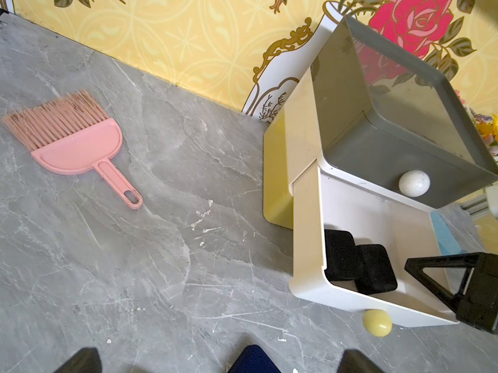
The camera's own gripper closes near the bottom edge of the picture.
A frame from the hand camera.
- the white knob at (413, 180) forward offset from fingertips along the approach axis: 0.22 m
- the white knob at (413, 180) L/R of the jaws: right
